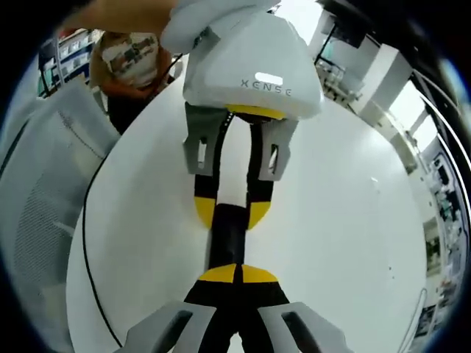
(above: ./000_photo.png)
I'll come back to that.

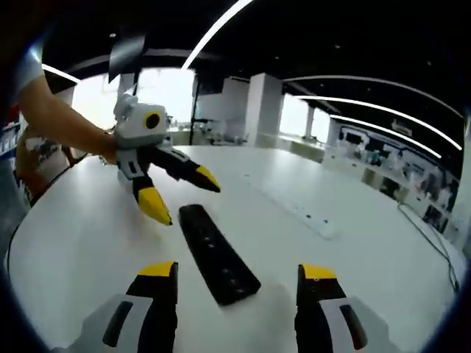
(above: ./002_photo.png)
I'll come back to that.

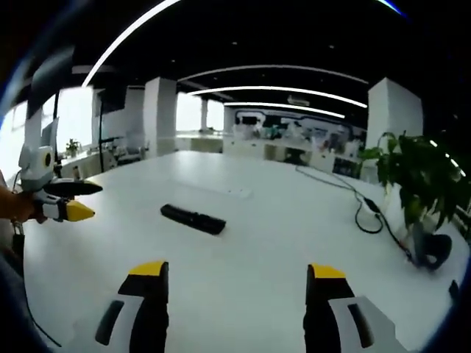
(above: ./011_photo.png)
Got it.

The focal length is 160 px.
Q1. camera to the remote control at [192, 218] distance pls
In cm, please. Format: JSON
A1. {"answer_cm": 30.4}

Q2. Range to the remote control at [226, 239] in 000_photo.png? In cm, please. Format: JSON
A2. {"answer_cm": 16.1}

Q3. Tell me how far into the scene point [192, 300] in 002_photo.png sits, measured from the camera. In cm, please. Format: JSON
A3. {"answer_cm": 10.6}

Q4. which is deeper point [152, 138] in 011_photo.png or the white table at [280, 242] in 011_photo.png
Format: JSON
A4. {"answer": "point [152, 138] in 011_photo.png"}

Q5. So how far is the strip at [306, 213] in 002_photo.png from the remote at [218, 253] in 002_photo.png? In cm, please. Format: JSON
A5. {"answer_cm": 19.0}

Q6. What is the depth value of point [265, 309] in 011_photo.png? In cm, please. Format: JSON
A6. {"answer_cm": 14.6}

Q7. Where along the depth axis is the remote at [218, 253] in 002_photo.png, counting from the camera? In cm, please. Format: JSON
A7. {"answer_cm": 14.8}

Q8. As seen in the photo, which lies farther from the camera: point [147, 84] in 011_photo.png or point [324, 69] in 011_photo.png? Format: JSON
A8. {"answer": "point [147, 84] in 011_photo.png"}

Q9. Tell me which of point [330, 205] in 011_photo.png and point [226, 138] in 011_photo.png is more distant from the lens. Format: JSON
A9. {"answer": "point [226, 138] in 011_photo.png"}

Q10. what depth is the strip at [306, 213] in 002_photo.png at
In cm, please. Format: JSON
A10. {"answer_cm": 26.7}

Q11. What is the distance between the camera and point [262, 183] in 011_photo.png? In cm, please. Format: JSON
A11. {"answer_cm": 56.2}

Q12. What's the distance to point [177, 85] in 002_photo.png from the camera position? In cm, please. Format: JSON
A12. {"answer_cm": 298.1}

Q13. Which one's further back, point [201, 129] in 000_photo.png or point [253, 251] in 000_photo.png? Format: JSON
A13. {"answer": "point [253, 251] in 000_photo.png"}

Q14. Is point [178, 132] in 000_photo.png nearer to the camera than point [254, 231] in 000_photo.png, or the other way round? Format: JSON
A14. {"answer": "point [254, 231] in 000_photo.png"}

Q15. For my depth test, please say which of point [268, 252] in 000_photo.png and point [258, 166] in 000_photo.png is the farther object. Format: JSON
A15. {"answer": "point [268, 252] in 000_photo.png"}

